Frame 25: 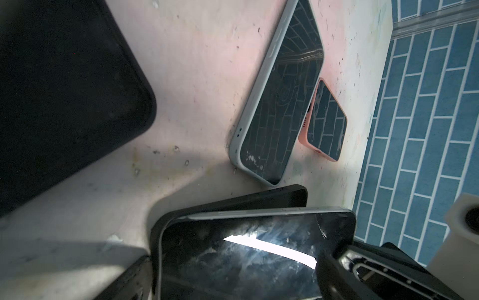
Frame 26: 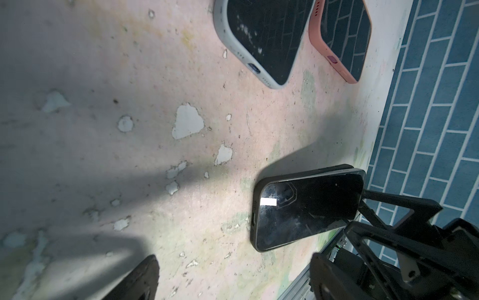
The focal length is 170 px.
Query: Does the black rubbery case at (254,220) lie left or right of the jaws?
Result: Easy: right.
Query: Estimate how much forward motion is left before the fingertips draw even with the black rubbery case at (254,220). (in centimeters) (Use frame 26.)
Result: 5.8 centimetres in the pointing direction.
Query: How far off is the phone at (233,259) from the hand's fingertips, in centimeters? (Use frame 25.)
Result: roughly 0.6 centimetres
